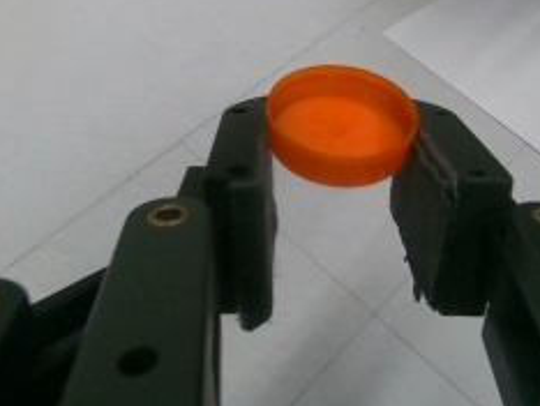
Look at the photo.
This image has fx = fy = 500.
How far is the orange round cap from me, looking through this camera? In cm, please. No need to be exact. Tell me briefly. Its depth is about 10 centimetres.
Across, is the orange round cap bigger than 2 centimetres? Yes
